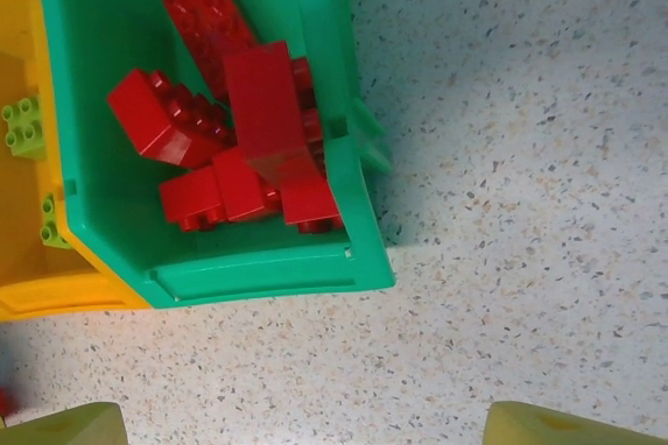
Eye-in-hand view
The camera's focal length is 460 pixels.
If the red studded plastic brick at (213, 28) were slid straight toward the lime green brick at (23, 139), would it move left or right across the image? left
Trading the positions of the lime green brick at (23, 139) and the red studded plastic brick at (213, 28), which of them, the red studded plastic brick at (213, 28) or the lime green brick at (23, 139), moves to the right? the lime green brick
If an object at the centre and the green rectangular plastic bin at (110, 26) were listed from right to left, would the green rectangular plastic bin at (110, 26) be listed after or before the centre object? after
